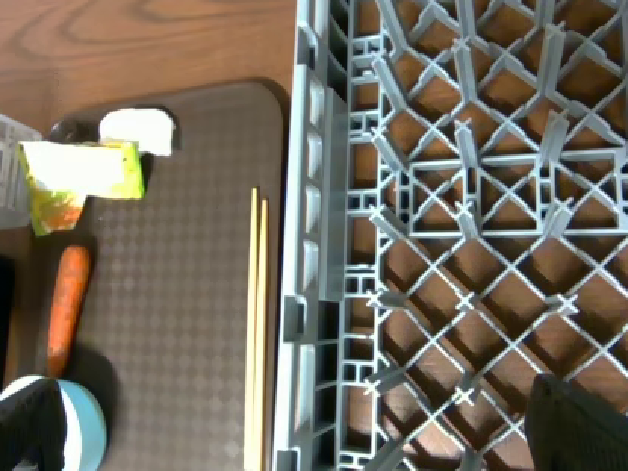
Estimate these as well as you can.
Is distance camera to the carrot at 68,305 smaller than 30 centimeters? No.
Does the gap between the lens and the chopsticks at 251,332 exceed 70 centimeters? No.
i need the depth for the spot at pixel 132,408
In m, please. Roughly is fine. 0.46 meters.
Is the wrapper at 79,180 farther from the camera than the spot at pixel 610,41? Yes.
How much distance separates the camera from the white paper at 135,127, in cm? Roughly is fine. 48 centimeters.
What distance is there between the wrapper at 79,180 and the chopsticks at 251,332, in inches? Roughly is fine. 9 inches.
